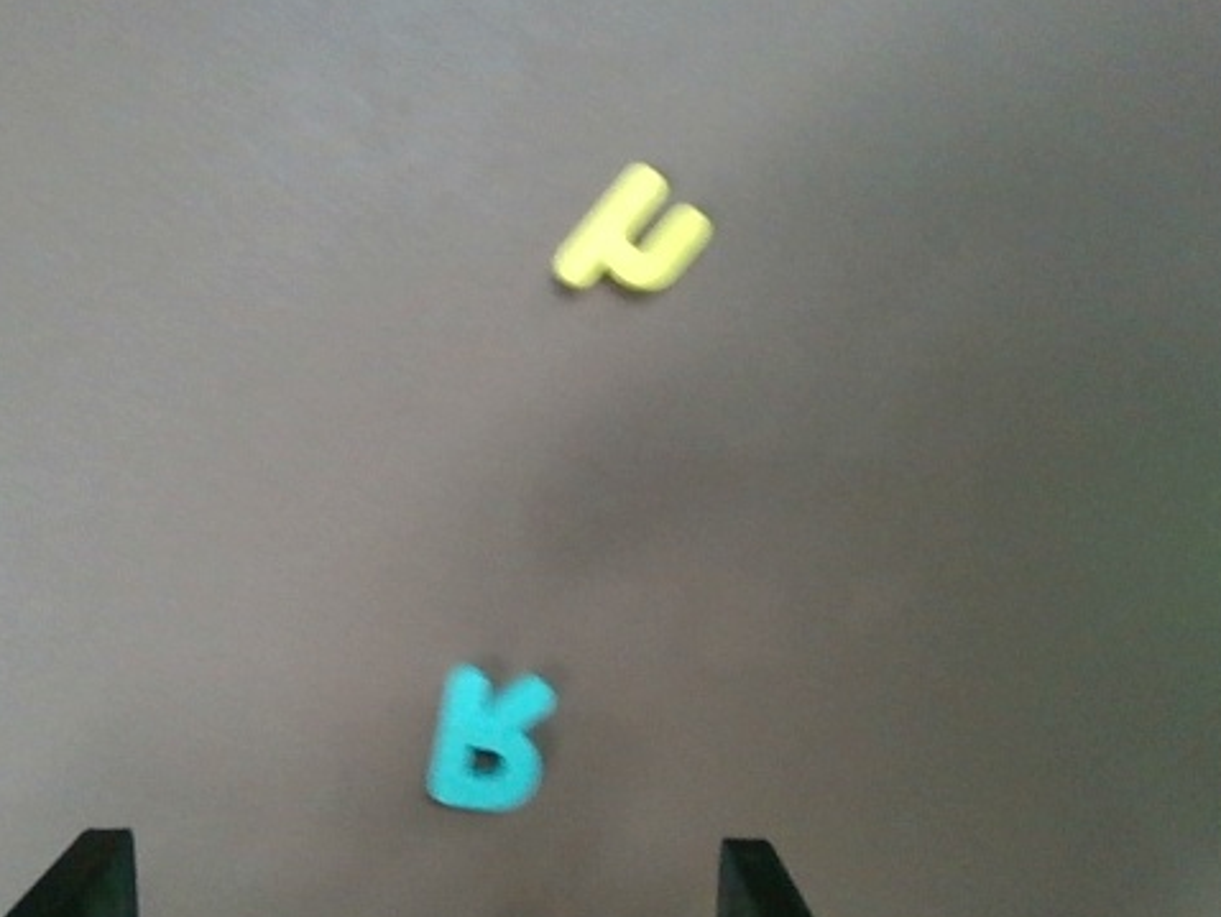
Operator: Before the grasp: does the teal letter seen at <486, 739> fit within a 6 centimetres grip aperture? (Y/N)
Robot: Y
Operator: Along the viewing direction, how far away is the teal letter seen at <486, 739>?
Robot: 240 millimetres
